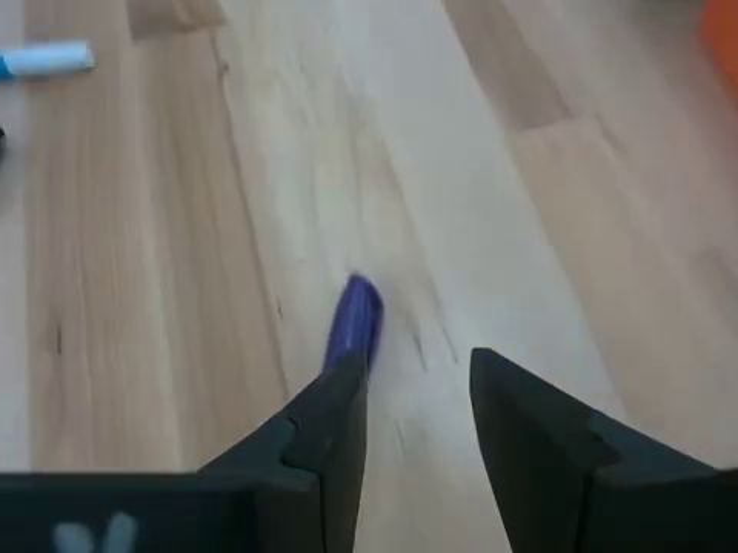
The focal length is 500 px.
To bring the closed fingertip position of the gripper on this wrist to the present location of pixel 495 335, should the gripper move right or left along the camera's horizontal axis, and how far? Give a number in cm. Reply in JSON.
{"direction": "right", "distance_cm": 3.0}

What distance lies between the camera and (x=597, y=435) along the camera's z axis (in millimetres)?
66

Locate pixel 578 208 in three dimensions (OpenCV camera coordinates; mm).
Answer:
(74, -24, 176)

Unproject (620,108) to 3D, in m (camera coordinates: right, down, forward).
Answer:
(0.098, -0.066, 0.193)

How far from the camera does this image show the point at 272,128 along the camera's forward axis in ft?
0.622

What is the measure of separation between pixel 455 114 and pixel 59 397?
6.58 inches

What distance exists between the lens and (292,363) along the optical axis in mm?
156

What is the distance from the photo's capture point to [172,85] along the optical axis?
0.198m

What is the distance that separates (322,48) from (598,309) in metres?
0.147

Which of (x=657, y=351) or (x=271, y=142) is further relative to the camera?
(x=271, y=142)

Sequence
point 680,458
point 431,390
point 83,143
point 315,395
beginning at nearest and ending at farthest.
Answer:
point 680,458 → point 315,395 → point 431,390 → point 83,143

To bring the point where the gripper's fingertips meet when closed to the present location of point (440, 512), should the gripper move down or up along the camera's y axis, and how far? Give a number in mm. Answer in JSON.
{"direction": "down", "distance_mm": 47}

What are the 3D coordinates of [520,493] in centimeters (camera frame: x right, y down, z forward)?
(2.4, 3.4, 7.8)

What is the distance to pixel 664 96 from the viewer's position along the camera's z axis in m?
0.196

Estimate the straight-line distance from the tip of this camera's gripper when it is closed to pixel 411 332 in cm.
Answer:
5.0

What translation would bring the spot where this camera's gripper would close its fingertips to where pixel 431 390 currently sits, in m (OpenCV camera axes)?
(0.008, 0.016, 0.043)

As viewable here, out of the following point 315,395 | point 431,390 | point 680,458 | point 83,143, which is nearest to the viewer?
point 680,458

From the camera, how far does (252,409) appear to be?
15.0 centimetres

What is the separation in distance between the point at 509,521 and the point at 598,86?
176 millimetres

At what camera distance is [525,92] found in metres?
0.196

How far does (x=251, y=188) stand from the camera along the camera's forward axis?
0.180m

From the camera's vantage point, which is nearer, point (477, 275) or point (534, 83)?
point (477, 275)

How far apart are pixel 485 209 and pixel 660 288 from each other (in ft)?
0.208

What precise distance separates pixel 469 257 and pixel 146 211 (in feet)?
0.374

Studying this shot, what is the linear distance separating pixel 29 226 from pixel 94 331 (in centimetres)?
4.9

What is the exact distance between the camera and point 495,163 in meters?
0.183

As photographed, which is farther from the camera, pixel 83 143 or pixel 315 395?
pixel 83 143
